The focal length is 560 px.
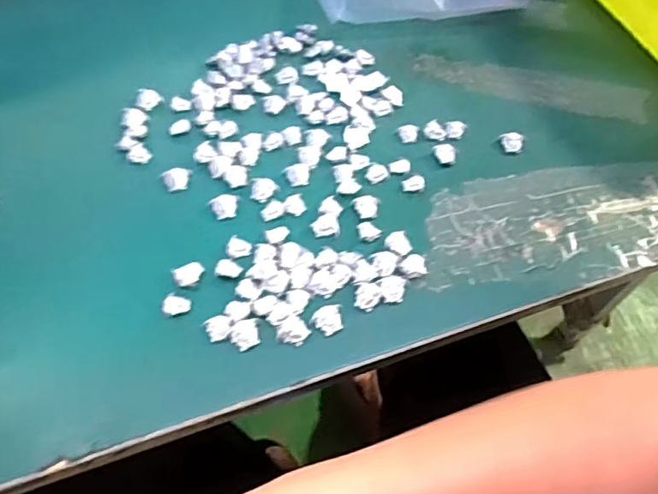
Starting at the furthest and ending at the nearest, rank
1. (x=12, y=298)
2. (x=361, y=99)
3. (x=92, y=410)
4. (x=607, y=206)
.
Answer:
(x=361, y=99)
(x=607, y=206)
(x=12, y=298)
(x=92, y=410)

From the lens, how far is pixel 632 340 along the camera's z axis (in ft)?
3.729

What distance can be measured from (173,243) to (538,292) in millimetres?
239

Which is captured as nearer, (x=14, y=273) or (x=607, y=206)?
(x=14, y=273)

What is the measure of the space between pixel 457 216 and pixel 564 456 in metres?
0.186

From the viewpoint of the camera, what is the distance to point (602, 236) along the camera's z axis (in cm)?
38.9

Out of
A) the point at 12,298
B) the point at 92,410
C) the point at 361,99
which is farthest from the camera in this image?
the point at 361,99

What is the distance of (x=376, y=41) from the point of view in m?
0.490

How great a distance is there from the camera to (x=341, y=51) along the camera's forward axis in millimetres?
472

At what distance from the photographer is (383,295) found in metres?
0.352

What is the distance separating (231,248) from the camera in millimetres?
364

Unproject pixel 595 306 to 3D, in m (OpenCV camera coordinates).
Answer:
(0.482, 0.107, 1.012)

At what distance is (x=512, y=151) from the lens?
1.399ft

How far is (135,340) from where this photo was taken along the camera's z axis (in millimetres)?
336

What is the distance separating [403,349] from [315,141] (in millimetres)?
170

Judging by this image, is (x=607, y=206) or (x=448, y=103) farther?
(x=448, y=103)

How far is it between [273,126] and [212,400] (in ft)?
0.681

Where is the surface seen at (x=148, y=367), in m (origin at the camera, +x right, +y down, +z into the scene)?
(-0.103, 0.068, 0.328)

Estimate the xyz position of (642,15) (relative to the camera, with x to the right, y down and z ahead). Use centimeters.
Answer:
(27.3, -20.2, 47.7)

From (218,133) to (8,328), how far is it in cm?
18.8

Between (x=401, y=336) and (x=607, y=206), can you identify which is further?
(x=607, y=206)

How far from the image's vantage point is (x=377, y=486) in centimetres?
24.7

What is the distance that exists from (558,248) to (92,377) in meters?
0.305
